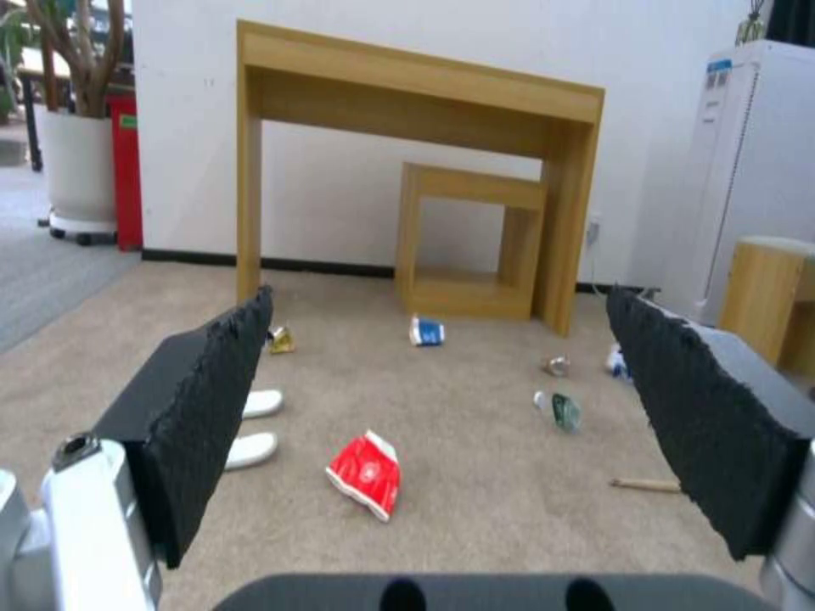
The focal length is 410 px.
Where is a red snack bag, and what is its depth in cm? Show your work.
Position in the image: (367, 470)
Opposite edges: (341, 450), (399, 492)
Size in the image = sqrt((399 - 341)^2 + (492 - 450)^2) = 72 px
True size: about 13.9 cm
Depth = focal length * true size / size in the image = 410 * 13.9 / 72 = 79.2 cm
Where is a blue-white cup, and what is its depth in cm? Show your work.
Position in the image: (427, 331)
Opposite edges: (410, 331), (444, 331)
Size in the image = 444 - 410 = 34 px
True size: about 12.5 cm
Depth = focal length * true size / size in the image = 410 * 12.5 / 34 = 150.7 cm
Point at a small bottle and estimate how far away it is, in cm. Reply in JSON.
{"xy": [562, 410], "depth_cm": 108.9}
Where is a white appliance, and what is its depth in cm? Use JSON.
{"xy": [748, 170], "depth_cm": 180.5}
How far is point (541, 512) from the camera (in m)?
0.837
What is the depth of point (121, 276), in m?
1.715
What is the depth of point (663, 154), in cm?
234.5
